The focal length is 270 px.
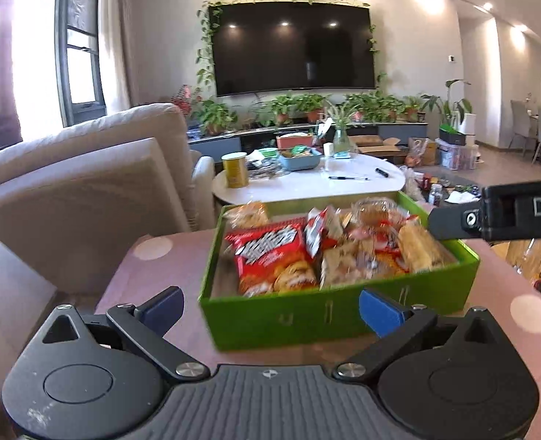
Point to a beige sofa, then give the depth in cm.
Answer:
(86, 184), 41.7 cm

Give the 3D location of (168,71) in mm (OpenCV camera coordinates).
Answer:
(-898, -1311, 2053)

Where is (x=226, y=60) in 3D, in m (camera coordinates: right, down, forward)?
(-0.377, -1.390, 2.086)

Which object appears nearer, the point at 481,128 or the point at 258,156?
the point at 258,156

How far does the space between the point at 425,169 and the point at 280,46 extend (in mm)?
1708

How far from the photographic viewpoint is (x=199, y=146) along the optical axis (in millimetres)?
2181

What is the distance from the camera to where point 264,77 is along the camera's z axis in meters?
2.206

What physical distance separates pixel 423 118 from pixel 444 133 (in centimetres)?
32.8

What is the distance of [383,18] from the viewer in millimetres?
2068

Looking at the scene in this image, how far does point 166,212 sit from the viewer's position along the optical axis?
527 millimetres

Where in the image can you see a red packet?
(270, 253)

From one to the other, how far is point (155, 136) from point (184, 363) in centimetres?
53.8

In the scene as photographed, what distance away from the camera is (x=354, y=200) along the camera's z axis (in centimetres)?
38.6

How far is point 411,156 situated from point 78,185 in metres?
2.597

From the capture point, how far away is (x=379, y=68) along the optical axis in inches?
90.76

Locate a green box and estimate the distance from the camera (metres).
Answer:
(328, 315), 0.219 metres

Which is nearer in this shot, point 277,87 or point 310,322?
point 310,322

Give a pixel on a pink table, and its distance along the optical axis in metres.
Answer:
(159,273), 0.362 metres

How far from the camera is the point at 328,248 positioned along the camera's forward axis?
262 mm

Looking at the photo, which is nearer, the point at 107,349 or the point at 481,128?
the point at 107,349

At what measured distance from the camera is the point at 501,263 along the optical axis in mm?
285
